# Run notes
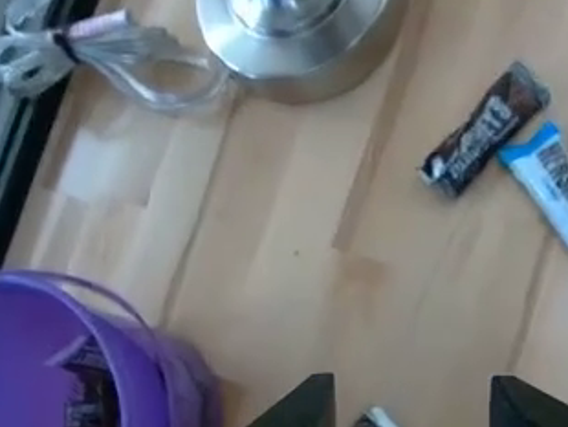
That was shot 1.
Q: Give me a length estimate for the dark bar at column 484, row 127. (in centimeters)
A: 7.9 cm.
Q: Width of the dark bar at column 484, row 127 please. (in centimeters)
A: 2.5 cm.
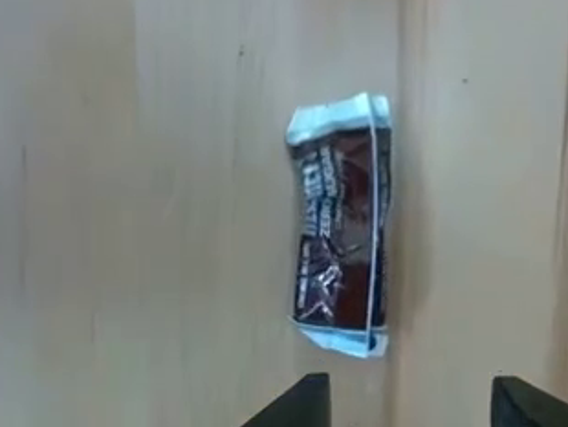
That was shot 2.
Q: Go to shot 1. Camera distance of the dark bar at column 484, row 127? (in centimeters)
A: 32.5 cm.
